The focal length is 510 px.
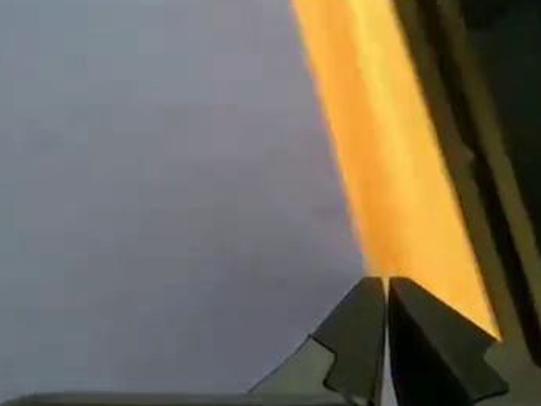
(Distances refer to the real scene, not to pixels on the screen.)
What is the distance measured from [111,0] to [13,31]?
22mm

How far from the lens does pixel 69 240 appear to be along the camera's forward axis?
0.379 feet

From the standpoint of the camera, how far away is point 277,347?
120 millimetres

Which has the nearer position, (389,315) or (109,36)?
(389,315)

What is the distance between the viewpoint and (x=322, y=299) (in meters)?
0.123

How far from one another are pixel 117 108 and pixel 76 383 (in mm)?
61

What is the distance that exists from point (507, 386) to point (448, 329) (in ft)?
0.058

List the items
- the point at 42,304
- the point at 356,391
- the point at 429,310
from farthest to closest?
the point at 42,304
the point at 429,310
the point at 356,391

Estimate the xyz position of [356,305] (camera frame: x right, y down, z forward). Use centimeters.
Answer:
(1.5, 1.8, 8.6)

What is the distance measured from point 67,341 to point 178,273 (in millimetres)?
26

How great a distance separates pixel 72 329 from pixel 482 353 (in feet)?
0.281

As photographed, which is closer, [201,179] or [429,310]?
[429,310]

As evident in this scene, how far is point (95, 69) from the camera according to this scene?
0.400 feet

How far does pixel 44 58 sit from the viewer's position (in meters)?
0.120

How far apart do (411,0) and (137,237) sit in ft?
0.333

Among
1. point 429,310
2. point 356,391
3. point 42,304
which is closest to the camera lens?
point 356,391

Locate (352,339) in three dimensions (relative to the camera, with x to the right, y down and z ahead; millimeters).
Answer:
(12, 20, 72)

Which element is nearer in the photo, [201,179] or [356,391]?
[356,391]

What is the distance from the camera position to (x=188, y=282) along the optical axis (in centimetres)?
11.9

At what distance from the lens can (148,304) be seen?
0.117m

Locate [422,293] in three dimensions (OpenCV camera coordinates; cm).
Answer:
(2.8, 1.7, 9.1)

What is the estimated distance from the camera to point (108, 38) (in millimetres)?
123

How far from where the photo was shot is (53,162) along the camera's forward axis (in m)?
0.117
